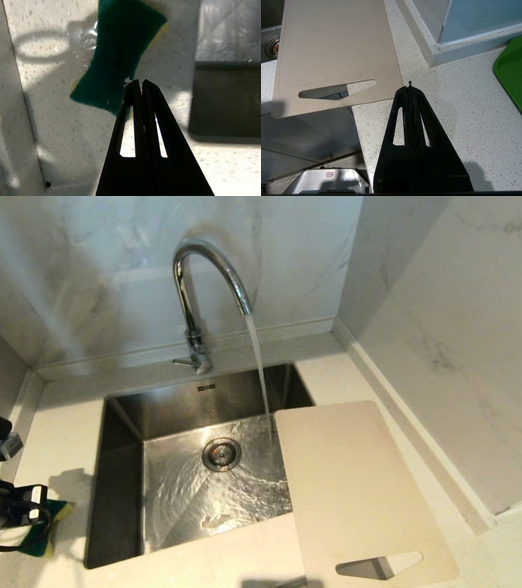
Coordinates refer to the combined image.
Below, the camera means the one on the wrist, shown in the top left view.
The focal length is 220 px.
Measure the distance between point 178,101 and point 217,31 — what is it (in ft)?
0.757

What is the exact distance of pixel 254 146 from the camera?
224 mm

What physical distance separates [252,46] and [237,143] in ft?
0.771

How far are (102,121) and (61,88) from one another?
0.052 m

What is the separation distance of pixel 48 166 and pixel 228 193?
0.662ft

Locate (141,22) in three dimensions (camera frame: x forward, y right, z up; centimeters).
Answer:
(16.2, 0.8, 5.5)

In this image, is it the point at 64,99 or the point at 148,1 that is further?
the point at 64,99

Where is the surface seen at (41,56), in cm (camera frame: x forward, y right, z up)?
(20.0, -8.1, 3.8)

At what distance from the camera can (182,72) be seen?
0.201 m

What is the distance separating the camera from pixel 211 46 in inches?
15.34

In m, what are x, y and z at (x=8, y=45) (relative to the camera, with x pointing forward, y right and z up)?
(0.189, -0.107, 0.046)

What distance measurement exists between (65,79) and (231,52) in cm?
30.4

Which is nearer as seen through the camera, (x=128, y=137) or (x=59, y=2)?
(x=59, y=2)

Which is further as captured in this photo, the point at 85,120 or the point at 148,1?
the point at 85,120

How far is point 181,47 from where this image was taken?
193 mm

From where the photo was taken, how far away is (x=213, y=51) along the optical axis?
391 mm

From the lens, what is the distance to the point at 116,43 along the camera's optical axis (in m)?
0.165

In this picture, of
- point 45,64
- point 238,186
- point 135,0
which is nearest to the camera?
point 135,0

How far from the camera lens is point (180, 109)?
8.49 inches

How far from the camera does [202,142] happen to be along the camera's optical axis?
0.226 meters

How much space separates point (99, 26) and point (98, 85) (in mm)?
49

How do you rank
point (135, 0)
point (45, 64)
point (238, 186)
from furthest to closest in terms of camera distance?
point (238, 186) > point (45, 64) > point (135, 0)

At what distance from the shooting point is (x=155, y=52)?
19.5 cm
